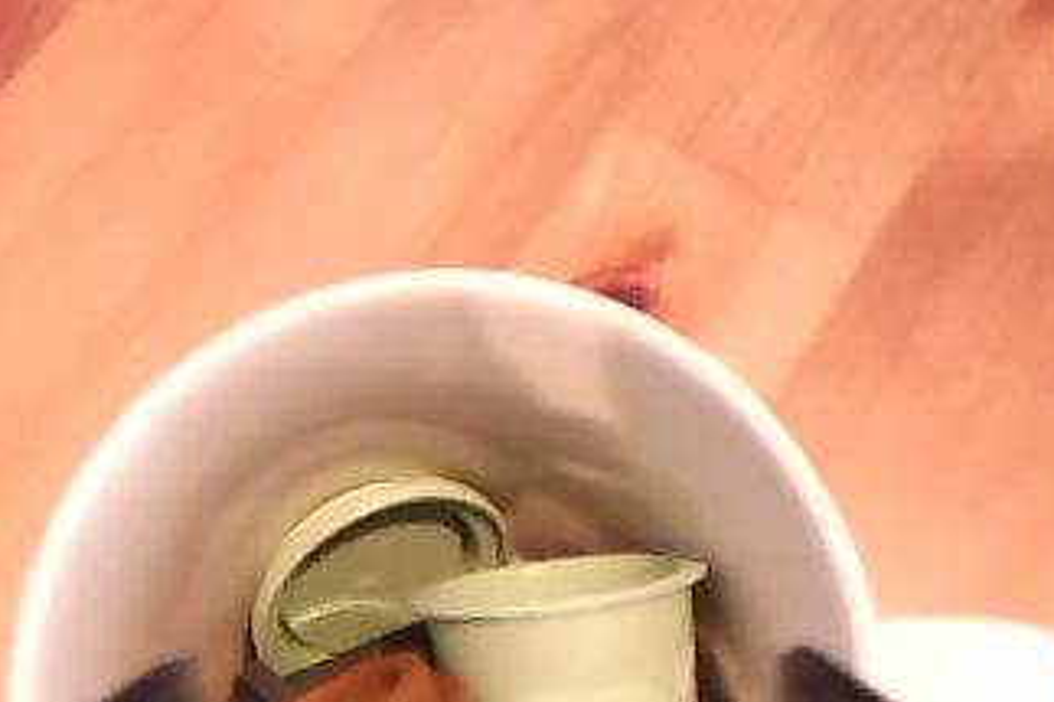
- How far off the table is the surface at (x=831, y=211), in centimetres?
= 0.0
